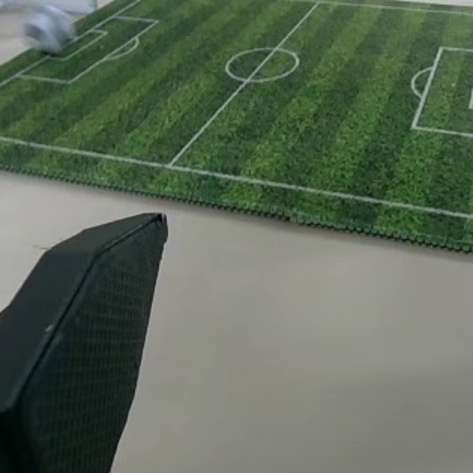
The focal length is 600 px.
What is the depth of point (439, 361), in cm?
13.5
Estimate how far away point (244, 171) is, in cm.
19.8
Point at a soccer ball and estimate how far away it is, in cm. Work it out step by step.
Pixel: (47, 26)
Endpoints: (30, 11), (65, 46)
Span in pixels = √((65 − 30)² + (46 − 11)²) = 49 px
Actual span ≈ 2.3 cm
Depth = focal length × actual span ÷ span in pixels = 600 × 2.3 ÷ 49 = 28.2 cm
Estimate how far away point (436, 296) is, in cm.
15.4
